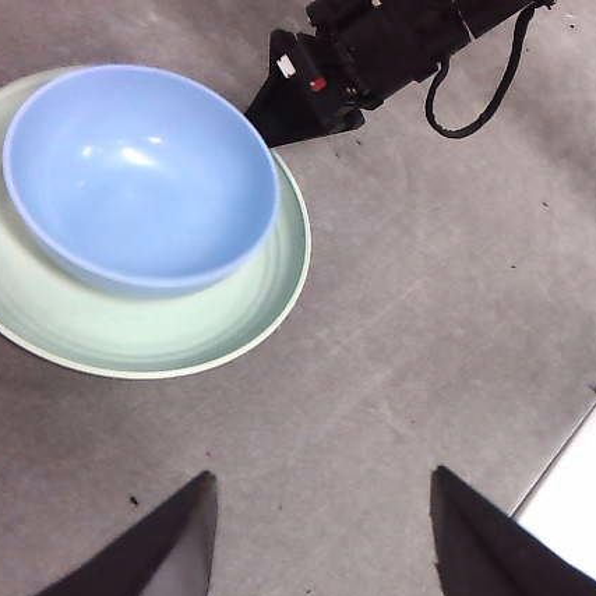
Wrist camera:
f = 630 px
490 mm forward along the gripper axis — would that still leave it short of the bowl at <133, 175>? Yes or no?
no
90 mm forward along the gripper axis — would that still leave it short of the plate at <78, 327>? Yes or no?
yes
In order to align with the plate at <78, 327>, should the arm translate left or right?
Left, no doubt.
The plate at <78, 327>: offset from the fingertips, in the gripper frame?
You'd move 13.0 cm to the left, 4.1 cm down and 20.7 cm forward.
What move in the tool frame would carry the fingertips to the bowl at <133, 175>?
Using the gripper's own axes, the move from the fingertips to the bowl at <133, 175> is 11.7 cm to the left, 2.8 cm up and 28.8 cm forward.
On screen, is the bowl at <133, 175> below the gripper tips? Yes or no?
No.
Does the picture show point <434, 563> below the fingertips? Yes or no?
Yes.
